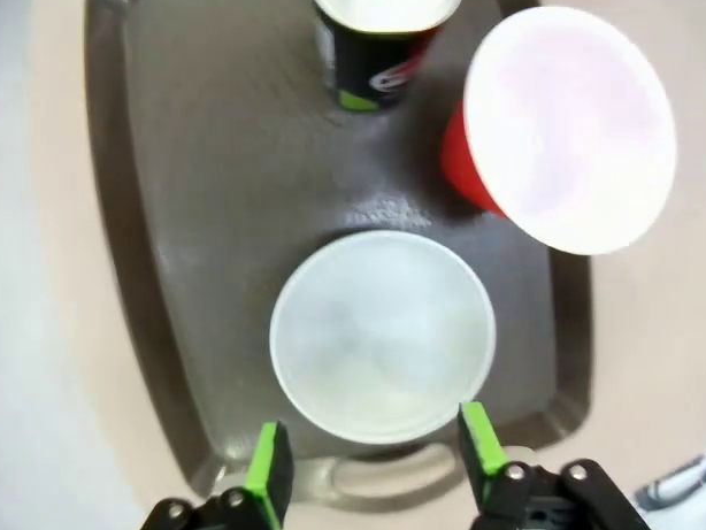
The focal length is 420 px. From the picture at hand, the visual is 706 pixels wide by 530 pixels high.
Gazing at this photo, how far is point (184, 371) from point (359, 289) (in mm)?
127

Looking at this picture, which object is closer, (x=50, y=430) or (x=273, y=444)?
(x=273, y=444)

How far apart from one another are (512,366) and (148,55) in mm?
314

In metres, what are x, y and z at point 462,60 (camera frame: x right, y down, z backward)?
(0.070, -0.129, -0.236)

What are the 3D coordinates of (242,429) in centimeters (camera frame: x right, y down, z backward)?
(-7.6, 11.3, -26.5)

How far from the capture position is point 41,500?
0.267m

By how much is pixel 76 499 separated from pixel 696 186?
2.022 feet

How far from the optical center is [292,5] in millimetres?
218

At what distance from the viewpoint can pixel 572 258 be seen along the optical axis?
0.792 ft

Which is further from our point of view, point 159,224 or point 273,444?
point 159,224

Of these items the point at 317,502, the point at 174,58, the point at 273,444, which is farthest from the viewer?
the point at 317,502

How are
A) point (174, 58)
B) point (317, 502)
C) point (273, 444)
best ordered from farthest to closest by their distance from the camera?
1. point (317, 502)
2. point (174, 58)
3. point (273, 444)

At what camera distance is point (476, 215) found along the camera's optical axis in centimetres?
25.5

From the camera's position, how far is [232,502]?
9.7cm

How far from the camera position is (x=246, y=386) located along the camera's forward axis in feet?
0.849

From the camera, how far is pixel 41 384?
0.247 metres

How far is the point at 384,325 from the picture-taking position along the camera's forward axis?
0.840 ft

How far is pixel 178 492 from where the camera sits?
0.267 m

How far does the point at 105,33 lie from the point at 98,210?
117 millimetres

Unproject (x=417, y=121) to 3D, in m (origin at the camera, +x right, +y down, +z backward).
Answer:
(0.040, -0.087, -0.242)

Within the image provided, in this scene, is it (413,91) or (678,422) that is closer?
(413,91)

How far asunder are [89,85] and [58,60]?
0.036 meters
